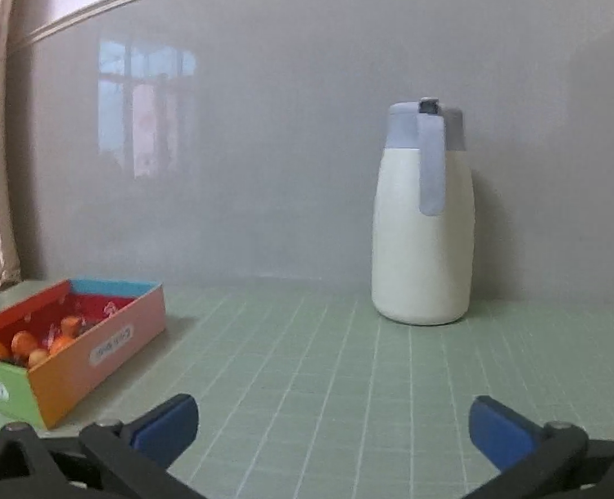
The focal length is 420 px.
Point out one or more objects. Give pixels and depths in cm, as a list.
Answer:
- white jug (423, 233): 45.6 cm

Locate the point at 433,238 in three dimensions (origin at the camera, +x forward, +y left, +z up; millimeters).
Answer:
(454, -139, 14)

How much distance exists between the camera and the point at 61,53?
0.679 m

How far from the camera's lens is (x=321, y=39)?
1.860ft

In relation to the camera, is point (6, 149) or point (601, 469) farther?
point (6, 149)

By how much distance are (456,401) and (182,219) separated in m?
0.516

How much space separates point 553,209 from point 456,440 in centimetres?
40.7

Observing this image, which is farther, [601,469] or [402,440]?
[402,440]

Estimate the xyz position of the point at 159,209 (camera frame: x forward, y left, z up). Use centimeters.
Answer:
(68.4, 25.0, 7.2)

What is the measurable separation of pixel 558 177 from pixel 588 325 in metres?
0.214

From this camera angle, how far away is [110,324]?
14.97 inches

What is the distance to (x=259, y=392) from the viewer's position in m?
0.354

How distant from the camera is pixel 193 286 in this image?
645mm

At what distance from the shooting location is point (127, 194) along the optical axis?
0.695m

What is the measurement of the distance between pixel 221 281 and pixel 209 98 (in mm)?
295

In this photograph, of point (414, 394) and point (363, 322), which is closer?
point (414, 394)

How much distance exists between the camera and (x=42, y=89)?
70.4cm

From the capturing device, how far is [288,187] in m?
0.623
